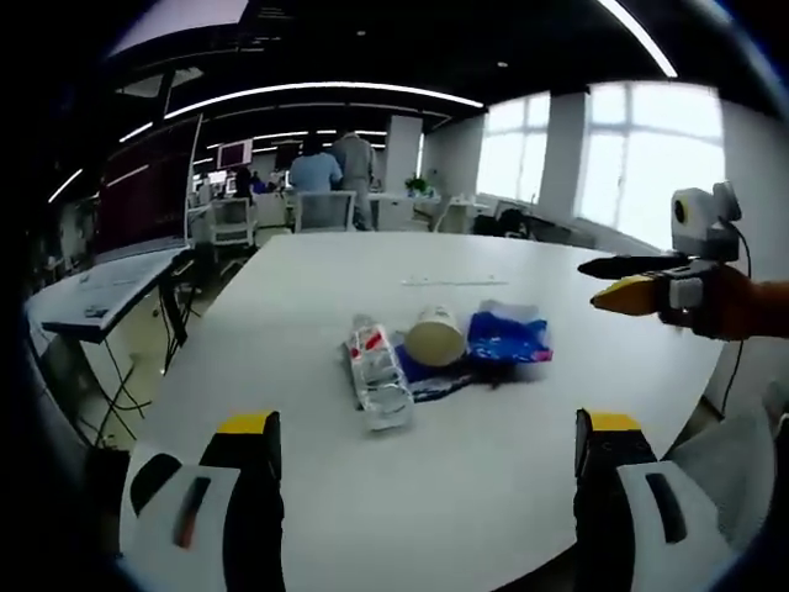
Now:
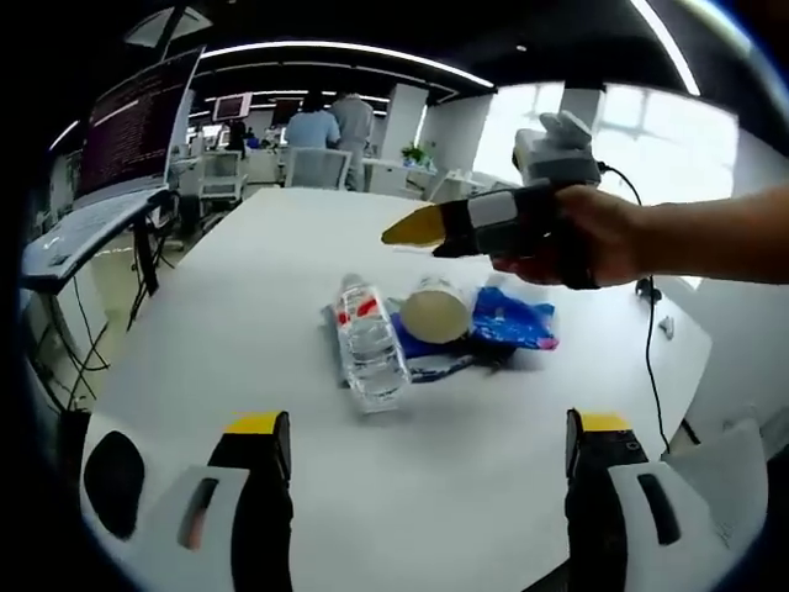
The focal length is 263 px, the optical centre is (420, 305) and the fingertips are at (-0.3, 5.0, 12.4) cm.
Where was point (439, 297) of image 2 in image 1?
[435, 327]
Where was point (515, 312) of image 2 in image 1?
[510, 331]
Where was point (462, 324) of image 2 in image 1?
[459, 348]
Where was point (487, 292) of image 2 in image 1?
[480, 317]
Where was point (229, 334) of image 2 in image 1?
[258, 372]
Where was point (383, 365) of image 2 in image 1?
[390, 388]
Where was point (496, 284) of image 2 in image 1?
[488, 308]
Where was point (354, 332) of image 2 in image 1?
[364, 363]
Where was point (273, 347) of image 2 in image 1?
[297, 380]
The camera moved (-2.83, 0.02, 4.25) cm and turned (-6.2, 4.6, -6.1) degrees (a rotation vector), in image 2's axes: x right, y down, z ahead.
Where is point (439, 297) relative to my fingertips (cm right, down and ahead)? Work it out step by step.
Match in image 1: (435, 327)
Lens distortion: small
With the camera's turn undone = (435, 327) rotated by (6.2, -4.6, 6.1) degrees = (413, 299)
Shift in x = 413 - 439 = -26 px
Pixels from centre = 413 - 420 = -7 px
Depth = (focal length × move right - pixels from centre × move ahead) / shift = (263 × (-2.83) - (-7) × 4.25) / (-26) = (-744.29 - (-29.75)) / (-26) = -714.54 / (-26) = 27.5 cm
Right of the camera = (x - centre x) × depth / focal length = (439 - 420) × 27.5 / 263 = 2.0 cm
Down from the camera = (y - centre y) × depth / focal length = (297 - 305) × 27.5 / 263 = -0.8 cm
Offset = (right, down, depth) - fingertips = (2.0, -0.8, 27.5) - (-0.3, 5.0, 12.4) = (2.3, -5.8, 15.1) cm
Would closing now pinch that exact spot? no
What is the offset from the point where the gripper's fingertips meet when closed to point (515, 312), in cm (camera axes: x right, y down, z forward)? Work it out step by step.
Match in image 1: (510, 331)
Lens distortion: small
With the camera's turn undone = (510, 331) rotated by (6.2, -4.6, 6.1) degrees = (485, 310)
Shift in x = 485 - 515 = -30 px
Pixels from centre = 485 - 420 = 65 px
Depth = (focal length × move right - pixels from centre × move ahead) / shift = (263 × (-2.83) - 65 × 4.25) / (-30) = (-744.29 - 276.25) / (-30) = -1020.54 / (-30) = 34.0 cm
Right of the camera ≈ 13.0 cm
Down from the camera ≈ 1.0 cm
Offset = (right, down, depth) - fingertips = (13.0, 1.0, 34.0) - (-0.3, 5.0, 12.4) = (13.3, -4.0, 21.6) cm
Would closing now pinch that exact spot? no
